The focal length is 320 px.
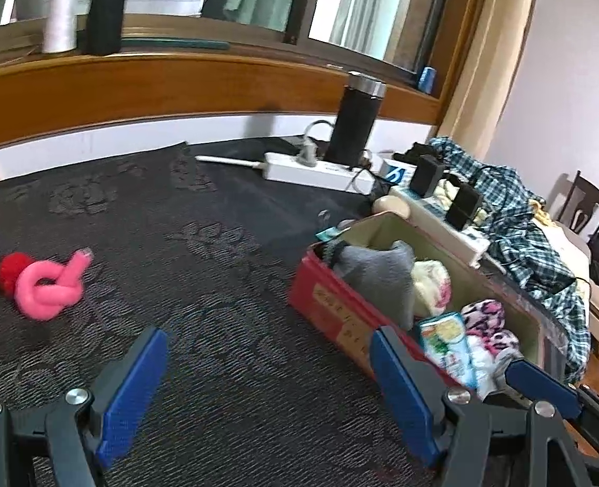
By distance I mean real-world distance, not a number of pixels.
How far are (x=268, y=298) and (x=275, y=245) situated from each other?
0.275 ft

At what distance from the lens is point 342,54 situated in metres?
0.795

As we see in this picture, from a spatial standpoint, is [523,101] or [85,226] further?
[523,101]

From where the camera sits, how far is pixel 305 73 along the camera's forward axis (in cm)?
62.4

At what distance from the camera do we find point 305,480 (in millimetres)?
172

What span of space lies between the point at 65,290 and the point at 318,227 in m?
0.306

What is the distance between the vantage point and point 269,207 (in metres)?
0.427

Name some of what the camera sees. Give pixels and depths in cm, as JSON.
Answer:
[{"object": "pink knotted toy", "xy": [52, 284], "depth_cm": 21.1}, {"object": "red tin", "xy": [347, 321], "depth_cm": 25.4}]

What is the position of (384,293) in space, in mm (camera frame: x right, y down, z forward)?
(74, 43, 274)

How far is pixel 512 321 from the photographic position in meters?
0.315

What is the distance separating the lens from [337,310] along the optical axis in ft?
0.849

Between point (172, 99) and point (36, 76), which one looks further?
point (172, 99)

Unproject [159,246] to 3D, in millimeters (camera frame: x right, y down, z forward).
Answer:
(-143, 4, 310)

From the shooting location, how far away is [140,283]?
266 millimetres

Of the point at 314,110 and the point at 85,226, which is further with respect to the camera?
the point at 314,110

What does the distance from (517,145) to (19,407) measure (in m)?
2.862

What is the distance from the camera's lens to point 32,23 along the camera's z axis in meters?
0.290

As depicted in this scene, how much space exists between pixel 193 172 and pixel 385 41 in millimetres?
1032
